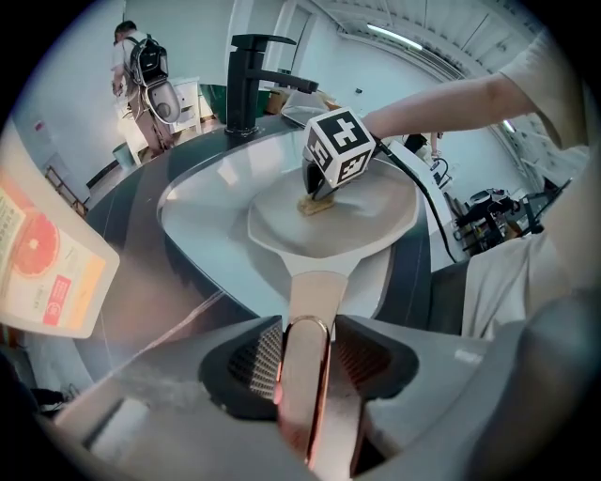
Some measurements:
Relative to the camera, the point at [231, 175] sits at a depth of 226 mm.
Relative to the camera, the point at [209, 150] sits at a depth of 183 mm.
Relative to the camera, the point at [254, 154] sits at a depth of 244 mm.
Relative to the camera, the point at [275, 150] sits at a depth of 283 mm.
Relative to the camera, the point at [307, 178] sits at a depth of 274 mm.
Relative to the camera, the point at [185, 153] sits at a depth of 168 mm.
